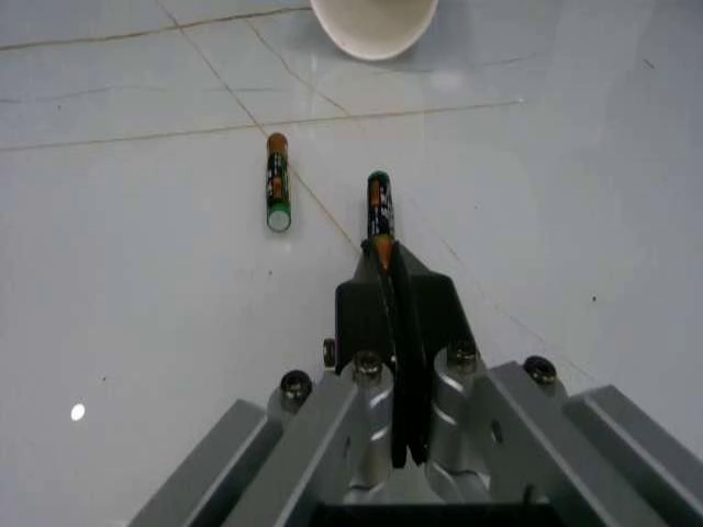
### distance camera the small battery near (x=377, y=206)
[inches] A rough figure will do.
6 inches

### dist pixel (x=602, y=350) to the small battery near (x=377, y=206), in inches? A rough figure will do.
3 inches

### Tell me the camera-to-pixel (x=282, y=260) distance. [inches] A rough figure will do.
6 inches

